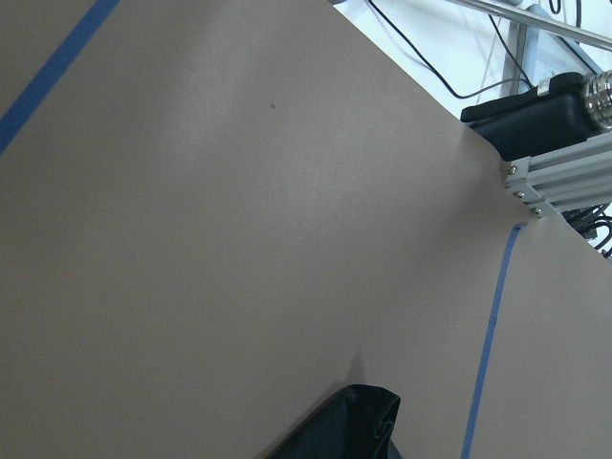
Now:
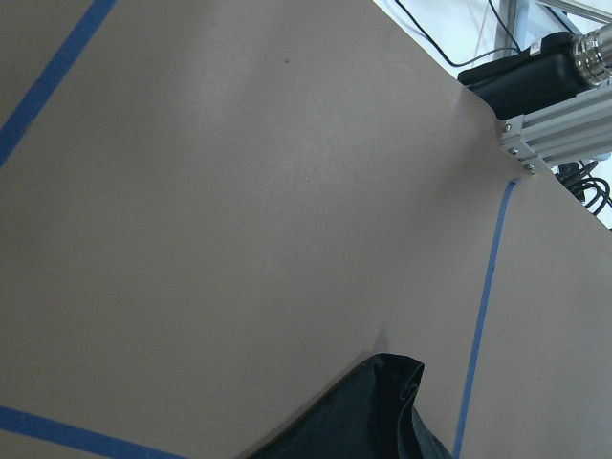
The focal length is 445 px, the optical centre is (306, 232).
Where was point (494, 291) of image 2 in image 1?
[496, 346]
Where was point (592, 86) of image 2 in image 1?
[604, 130]
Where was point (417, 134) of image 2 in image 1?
[414, 179]
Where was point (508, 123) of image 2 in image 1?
[513, 165]
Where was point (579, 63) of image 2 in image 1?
[589, 105]
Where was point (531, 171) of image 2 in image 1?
[538, 215]
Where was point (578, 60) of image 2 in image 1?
[588, 102]
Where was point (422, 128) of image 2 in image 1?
[419, 172]
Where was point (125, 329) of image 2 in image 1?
[76, 409]
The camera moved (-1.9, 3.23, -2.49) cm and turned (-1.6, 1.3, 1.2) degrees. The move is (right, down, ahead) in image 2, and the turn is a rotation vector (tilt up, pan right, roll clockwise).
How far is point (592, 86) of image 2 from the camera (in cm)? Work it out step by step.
Match in image 1: (604, 130)
Lens distortion: small
With the camera's turn undone = (604, 130) rotated by (1.6, -1.3, -1.2) degrees = (589, 112)
Shift in y = 112 - 86 = 26 px
Pixels from centre = 112 - 232 = -120 px
Depth = (focal length * move down - pixels from centre * move ahead) / shift = (445 * 3.23 - (-120) * (-2.49)) / 26 = (1437.35 - 298.8) / 26 = 1138.55 / 26 = 43.8 cm
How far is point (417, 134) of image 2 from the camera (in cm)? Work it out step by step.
Match in image 1: (414, 179)
Lens distortion: small
With the camera's turn undone = (414, 179) rotated by (1.6, -1.3, -1.2) degrees = (402, 165)
Shift in y = 165 - 134 = 31 px
Pixels from centre = 165 - 232 = -67 px
Depth = (focal length * move down - pixels from centre * move ahead) / shift = (445 * 3.23 - (-67) * (-2.49)) / 31 = (1437.35 - 166.83) / 31 = 1270.52 / 31 = 41.0 cm
